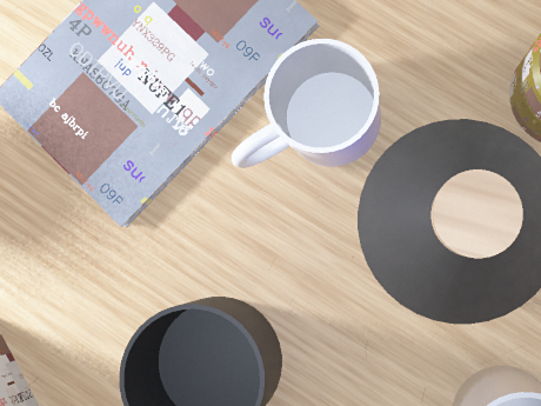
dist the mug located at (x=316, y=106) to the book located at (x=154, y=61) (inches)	5
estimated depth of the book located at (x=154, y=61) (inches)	24
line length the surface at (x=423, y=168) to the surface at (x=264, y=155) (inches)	10
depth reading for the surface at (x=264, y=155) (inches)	23
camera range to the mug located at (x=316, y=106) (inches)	24
